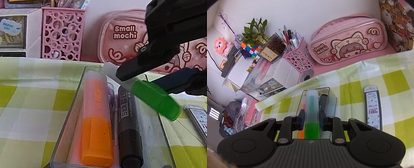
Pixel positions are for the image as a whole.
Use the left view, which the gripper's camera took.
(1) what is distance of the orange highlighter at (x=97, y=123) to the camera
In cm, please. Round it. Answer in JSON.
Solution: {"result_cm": 17}
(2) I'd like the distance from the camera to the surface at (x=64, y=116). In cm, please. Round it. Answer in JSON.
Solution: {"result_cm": 23}
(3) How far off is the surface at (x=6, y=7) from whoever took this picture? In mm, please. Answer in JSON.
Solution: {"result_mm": 337}
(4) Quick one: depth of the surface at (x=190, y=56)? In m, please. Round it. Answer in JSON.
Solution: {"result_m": 0.37}
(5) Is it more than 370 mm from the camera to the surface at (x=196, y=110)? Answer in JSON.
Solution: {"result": false}
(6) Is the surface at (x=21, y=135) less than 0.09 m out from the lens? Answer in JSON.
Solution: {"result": false}
